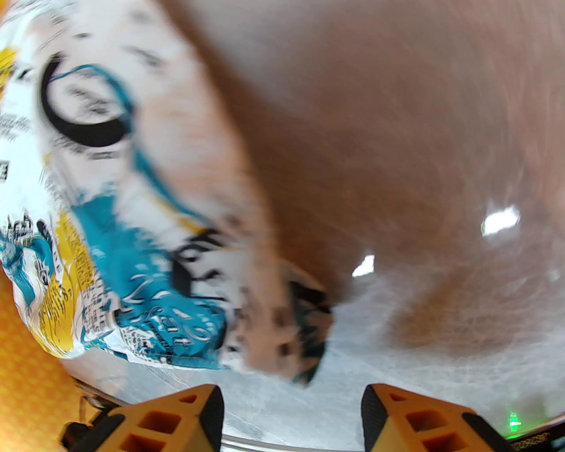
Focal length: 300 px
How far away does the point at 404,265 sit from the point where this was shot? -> ~0.084 m
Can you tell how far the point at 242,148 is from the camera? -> ~0.088 m
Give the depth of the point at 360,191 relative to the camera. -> ~0.080 m
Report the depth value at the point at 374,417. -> ~0.074 m
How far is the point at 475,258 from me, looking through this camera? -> ~0.073 m
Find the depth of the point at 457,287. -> ~0.079 m
